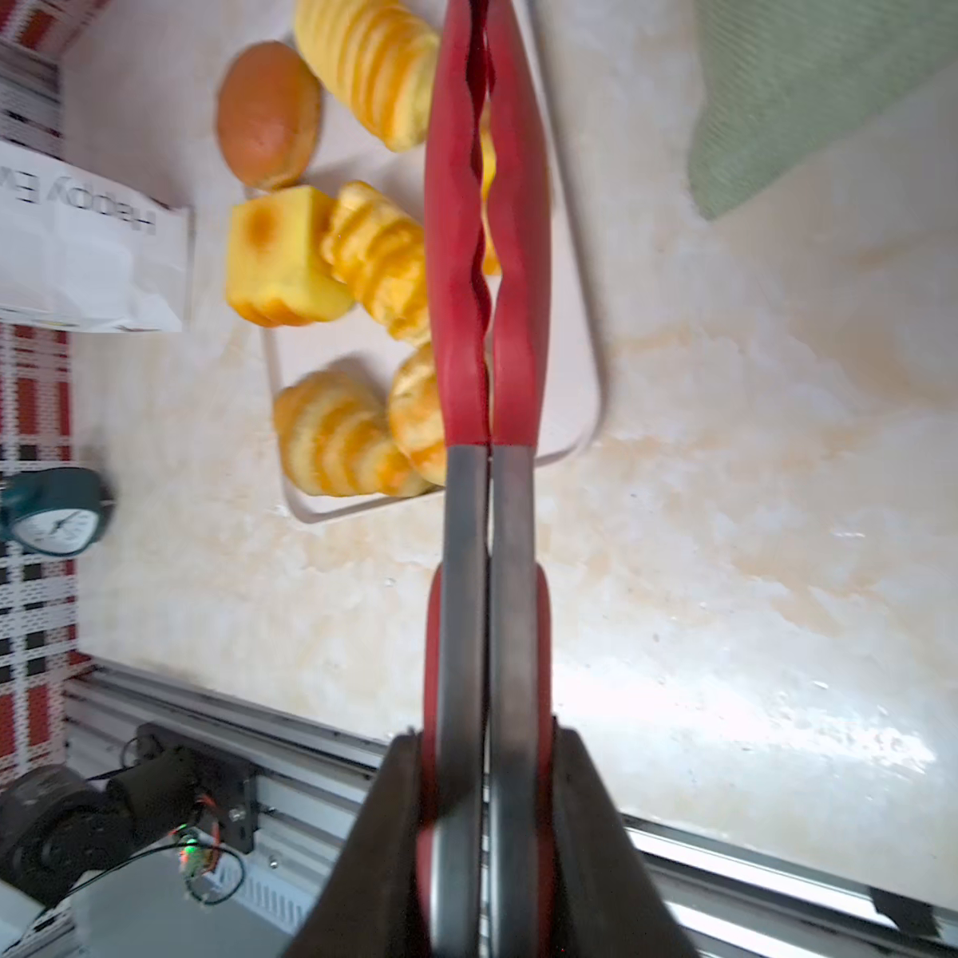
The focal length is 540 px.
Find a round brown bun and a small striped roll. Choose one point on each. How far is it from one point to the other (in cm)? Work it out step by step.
Round brown bun: at (270, 91), depth ≈ 38.6 cm
Small striped roll: at (339, 453), depth ≈ 34.4 cm
Gap in the image plane ≈ 25.2 cm
Depth gap = 38.6 - 34.4 = 4.2 cm
Straight-line distance = √(gap in the image plane² + depth gap²) = √(25.2² + 4.2²) = 25.5 cm
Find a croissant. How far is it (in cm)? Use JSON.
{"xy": [366, 45], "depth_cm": 33.0}
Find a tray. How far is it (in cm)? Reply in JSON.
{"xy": [350, 344], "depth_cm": 39.6}
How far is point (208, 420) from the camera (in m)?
0.502
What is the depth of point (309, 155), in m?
0.412
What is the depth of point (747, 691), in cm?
25.2
